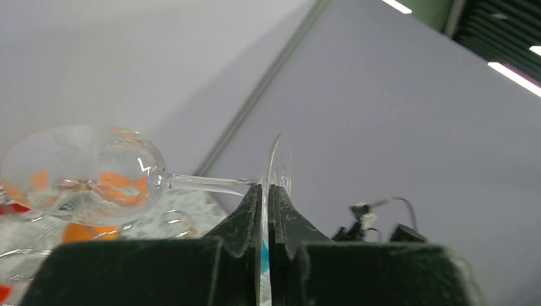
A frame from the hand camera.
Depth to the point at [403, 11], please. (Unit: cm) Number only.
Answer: 83.8
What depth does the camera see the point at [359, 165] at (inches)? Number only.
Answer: 35.6
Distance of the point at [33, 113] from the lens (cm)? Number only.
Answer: 56.0
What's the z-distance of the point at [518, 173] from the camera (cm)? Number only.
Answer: 71.0
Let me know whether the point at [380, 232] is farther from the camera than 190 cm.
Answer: No
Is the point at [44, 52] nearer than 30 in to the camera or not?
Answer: Yes
